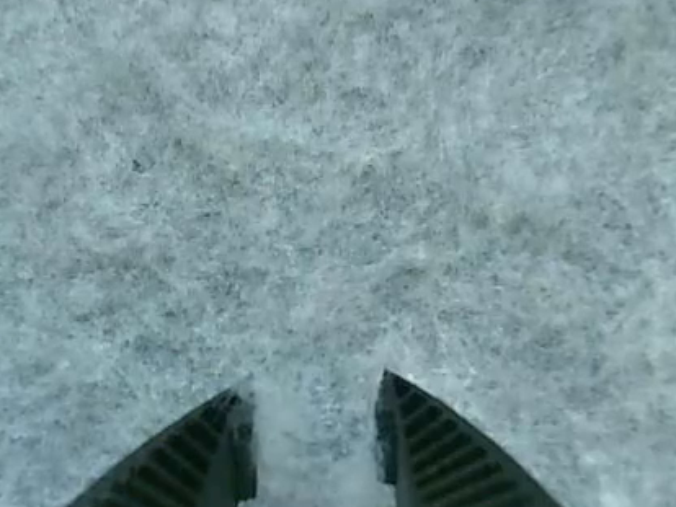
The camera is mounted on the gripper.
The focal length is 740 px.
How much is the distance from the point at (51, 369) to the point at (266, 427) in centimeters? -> 4.0 centimeters
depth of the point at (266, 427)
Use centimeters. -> 12.7 centimeters
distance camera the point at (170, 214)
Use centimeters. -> 13.3 centimeters
